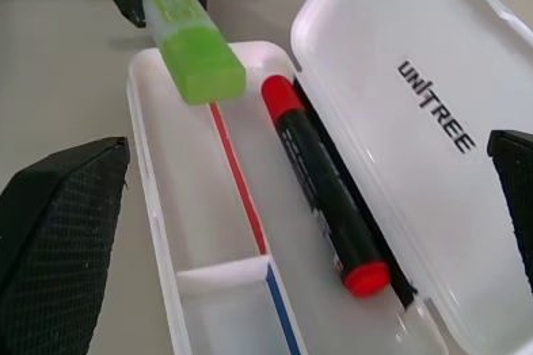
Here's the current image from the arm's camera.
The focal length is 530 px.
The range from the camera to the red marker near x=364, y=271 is 19.7 cm.
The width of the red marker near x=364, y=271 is 1.6 cm.
